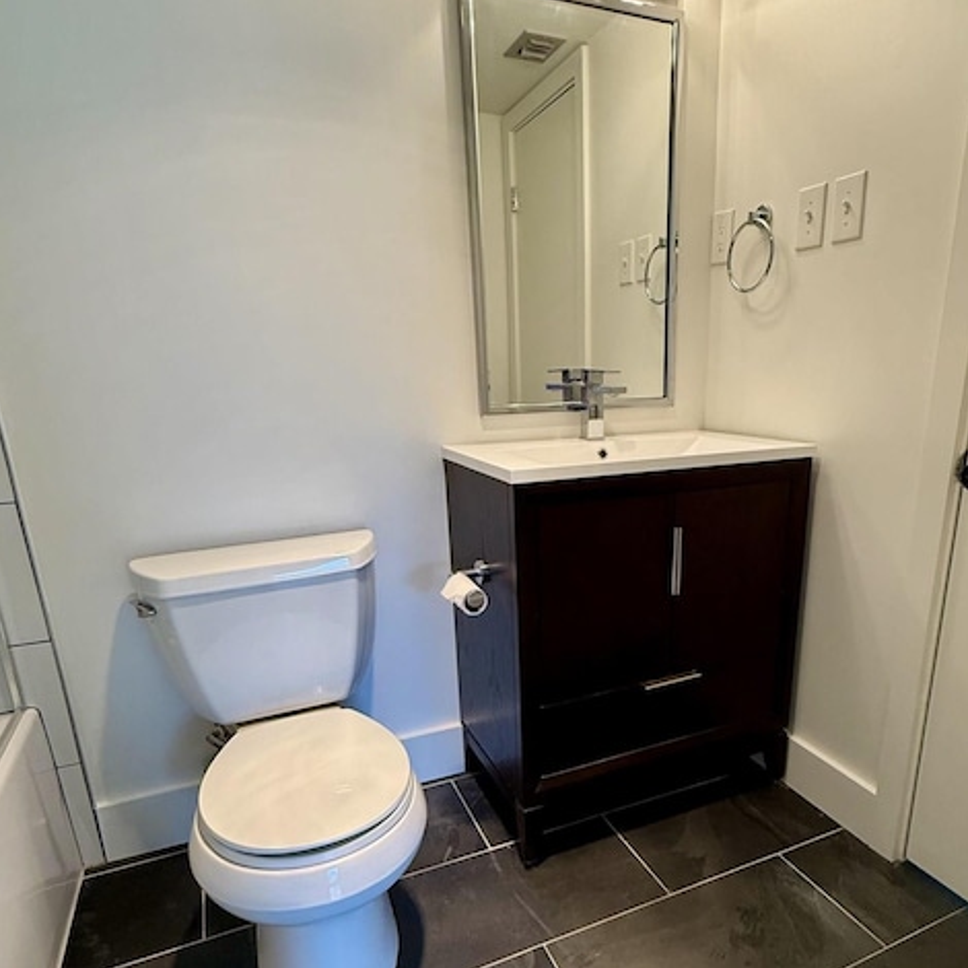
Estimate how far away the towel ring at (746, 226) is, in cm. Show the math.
Edge pixels: (759, 204), (743, 296)
True span: about 22.0 cm
Span in the image = sqrt((759 - 743)^2 + (296 - 204)^2) = 93 px
Focal length: about 700 px
Distance = focal length * true span / span in the image = 700 * 22.0 / 93 = 165.6 cm
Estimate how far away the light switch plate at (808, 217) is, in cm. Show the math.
Edge pixels: (813, 186), (808, 251)
True span: about 14.1 cm
Span in the image = sqrt((813 - 808)^2 + (251 - 186)^2) = 65 px
Distance = focal length * true span / span in the image = 700 * 14.1 / 65 = 151.8 cm
